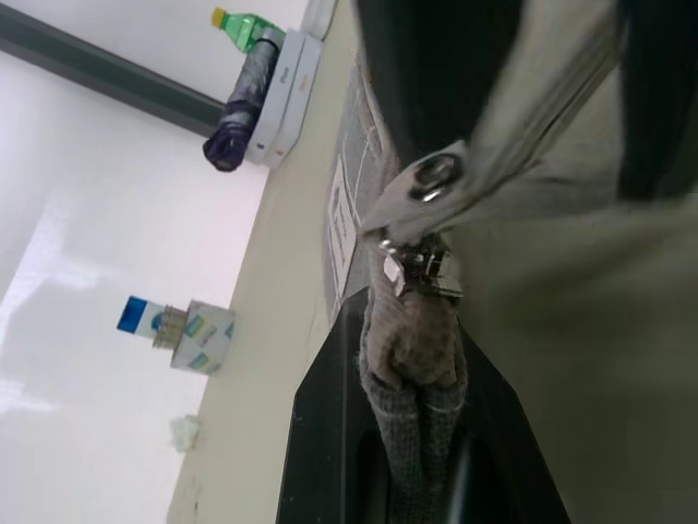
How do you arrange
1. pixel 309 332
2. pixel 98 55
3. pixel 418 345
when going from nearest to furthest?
pixel 418 345 < pixel 309 332 < pixel 98 55

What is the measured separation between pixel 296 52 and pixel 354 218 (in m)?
0.56

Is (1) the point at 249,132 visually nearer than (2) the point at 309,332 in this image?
No

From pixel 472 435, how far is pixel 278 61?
2.038ft

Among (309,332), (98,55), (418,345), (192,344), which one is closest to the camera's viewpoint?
(418,345)

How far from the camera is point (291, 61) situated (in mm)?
597

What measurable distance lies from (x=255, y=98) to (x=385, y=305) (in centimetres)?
58.6

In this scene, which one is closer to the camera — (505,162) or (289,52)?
(505,162)

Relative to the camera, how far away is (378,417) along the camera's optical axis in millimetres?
59

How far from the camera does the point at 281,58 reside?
59.3 centimetres

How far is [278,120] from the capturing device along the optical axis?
1.844 feet

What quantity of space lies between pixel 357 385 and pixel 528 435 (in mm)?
25

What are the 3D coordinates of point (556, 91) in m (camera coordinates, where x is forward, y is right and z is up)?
(0.075, 0.036, 0.030)

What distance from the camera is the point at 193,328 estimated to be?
548 mm

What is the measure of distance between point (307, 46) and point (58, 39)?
539 millimetres

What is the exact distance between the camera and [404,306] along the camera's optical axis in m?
0.06

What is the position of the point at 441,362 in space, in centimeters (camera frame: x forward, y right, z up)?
(5.8, 1.3, -1.4)

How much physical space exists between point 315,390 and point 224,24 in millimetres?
741

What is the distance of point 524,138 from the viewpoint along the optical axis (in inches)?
2.68

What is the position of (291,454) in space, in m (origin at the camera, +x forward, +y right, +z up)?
(0.059, -0.008, -0.027)

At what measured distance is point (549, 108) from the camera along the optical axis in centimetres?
7.3

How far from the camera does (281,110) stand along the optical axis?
1.862ft

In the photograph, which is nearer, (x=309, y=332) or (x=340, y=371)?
(x=340, y=371)
